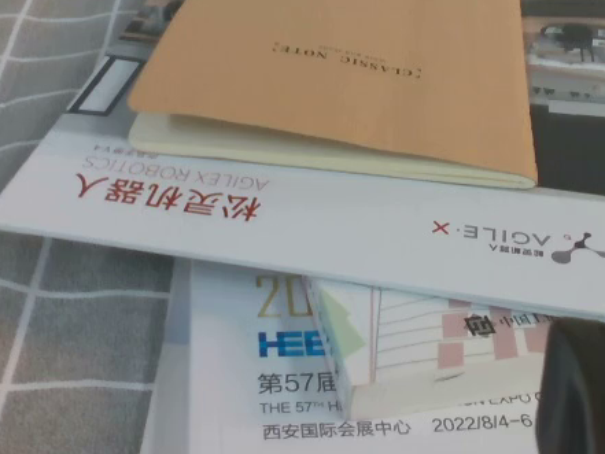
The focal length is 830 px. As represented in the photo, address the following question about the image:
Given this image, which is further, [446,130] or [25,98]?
[25,98]

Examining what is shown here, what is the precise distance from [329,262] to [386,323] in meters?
0.025

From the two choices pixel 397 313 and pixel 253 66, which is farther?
pixel 253 66

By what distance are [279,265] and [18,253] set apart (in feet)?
0.350

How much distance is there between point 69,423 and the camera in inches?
9.63

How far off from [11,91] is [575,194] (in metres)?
0.244

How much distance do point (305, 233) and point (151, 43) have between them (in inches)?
5.02

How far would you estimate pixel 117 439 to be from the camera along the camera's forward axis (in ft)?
0.789

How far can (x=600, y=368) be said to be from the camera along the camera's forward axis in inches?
4.03

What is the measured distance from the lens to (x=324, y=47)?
0.308 m

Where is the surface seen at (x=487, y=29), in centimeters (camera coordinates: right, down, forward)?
(7.3, -7.8, 32.9)

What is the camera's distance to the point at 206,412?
0.226 m

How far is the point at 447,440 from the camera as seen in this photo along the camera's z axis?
0.221 m

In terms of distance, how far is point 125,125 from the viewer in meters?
0.291

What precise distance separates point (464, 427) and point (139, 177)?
0.127 metres

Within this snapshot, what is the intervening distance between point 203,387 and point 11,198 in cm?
8.9

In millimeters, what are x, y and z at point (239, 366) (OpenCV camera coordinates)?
(-18, 40, 237)

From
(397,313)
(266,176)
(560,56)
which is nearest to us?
(397,313)

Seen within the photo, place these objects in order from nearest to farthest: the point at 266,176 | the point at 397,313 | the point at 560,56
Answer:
the point at 397,313, the point at 266,176, the point at 560,56

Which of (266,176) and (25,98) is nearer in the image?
(266,176)

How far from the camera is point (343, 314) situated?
9.26 inches

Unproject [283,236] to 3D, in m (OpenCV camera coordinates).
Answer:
(-0.006, 0.003, 0.250)

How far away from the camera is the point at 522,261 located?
0.806 ft
